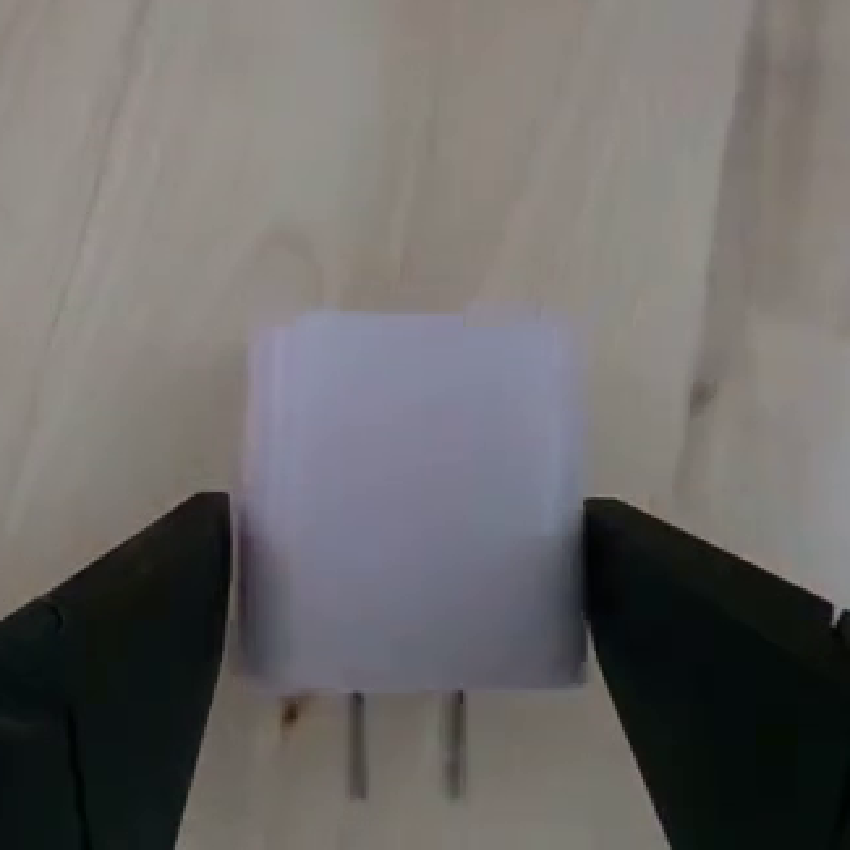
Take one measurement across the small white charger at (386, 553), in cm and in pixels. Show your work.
True size ≈ 3.8 cm
Opposite edges: (240, 556), (582, 550)
Apparent size = √((582 − 240)² + (556 − 550)²) = 342 px
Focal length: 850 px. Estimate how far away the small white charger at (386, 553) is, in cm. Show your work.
Distance = focal length × true size / apparent size = 850 × 3.8 / 342 = 9.4 cm
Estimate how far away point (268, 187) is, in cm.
12.9
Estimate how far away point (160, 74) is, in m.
0.131
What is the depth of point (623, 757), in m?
0.120
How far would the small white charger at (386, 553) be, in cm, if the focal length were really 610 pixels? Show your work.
Distance = focal length × true size / apparent size = 610 × 3.8 / 342 = 6.8 cm
